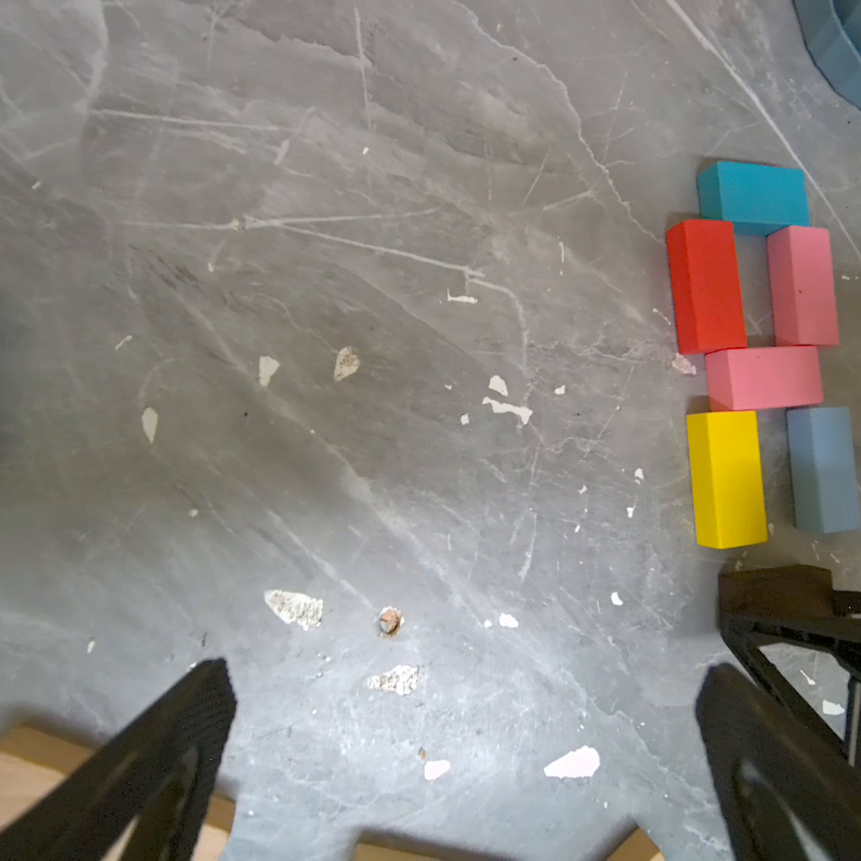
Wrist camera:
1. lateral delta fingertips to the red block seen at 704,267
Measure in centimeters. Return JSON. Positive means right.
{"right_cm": 12.2}
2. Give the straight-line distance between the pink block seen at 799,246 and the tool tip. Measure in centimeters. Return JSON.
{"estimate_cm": 27.9}
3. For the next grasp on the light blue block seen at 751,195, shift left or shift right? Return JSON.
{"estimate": "right"}
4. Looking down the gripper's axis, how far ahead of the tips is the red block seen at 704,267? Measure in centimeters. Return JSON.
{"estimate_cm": 18.0}
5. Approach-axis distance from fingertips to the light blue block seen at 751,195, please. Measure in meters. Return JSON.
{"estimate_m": 0.208}
